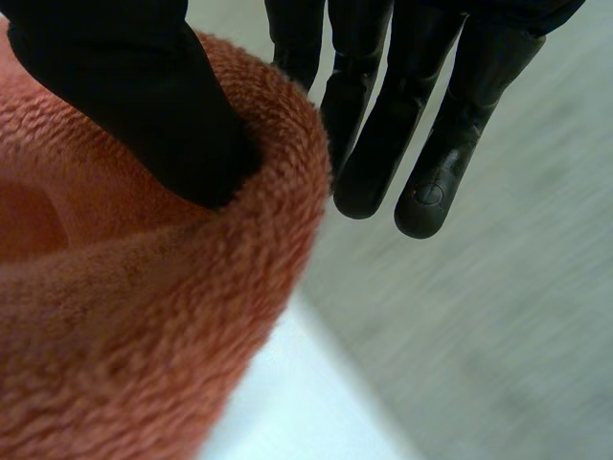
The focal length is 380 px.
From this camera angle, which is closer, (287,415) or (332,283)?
(287,415)

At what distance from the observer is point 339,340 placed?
1.934 ft

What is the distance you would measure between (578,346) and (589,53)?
0.372 m

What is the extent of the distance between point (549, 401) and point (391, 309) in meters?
0.225

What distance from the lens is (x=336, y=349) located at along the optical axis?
0.582m

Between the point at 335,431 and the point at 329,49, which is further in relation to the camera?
the point at 329,49

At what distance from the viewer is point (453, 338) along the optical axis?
1.722ft

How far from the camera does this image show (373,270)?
0.576 m

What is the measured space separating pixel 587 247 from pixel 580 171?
0.097 metres

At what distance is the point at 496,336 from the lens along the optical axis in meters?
0.504

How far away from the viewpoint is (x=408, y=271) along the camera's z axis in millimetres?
555

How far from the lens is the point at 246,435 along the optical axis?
0.365 metres

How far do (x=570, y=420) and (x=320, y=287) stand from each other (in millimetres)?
367

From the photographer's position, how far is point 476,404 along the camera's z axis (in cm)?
50.9

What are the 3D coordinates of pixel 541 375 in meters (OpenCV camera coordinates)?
(0.307, 0.191, 0.481)

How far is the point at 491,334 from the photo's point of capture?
506 millimetres

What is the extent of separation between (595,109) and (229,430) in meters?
0.570

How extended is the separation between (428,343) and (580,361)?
182mm

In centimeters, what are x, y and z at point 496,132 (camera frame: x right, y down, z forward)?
(26.7, -13.0, 51.7)

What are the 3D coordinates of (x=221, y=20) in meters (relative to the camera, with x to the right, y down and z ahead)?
(-0.157, -0.399, 0.725)
